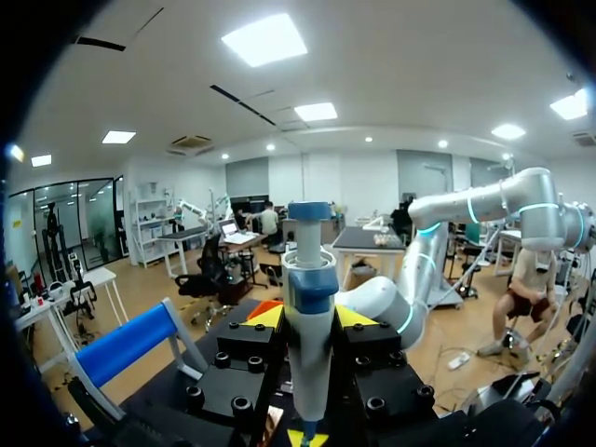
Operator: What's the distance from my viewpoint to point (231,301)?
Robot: approx. 225.2 centimeters
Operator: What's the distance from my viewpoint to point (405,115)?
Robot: approx. 258.7 centimeters
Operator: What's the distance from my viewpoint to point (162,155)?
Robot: approx. 363.7 centimeters
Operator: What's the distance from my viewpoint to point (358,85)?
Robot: approx. 188.0 centimeters
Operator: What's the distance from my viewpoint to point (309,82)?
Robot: approx. 185.7 centimeters
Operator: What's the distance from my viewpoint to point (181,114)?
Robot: approx. 202.7 centimeters
